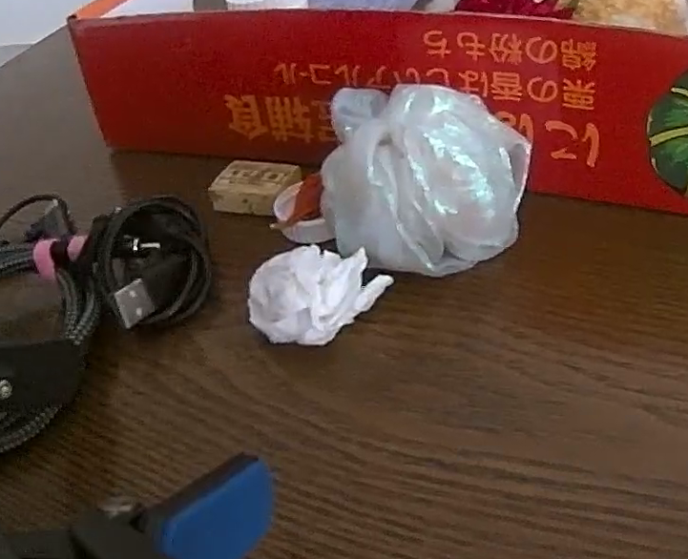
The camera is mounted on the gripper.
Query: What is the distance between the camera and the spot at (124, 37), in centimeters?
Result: Approx. 29.0 cm
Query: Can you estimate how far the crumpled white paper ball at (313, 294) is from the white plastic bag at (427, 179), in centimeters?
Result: Approx. 4.7 cm
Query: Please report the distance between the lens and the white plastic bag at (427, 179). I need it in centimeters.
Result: Approx. 20.2 cm
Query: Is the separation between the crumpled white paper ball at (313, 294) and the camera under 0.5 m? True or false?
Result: True
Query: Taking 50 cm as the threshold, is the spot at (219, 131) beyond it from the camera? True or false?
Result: False
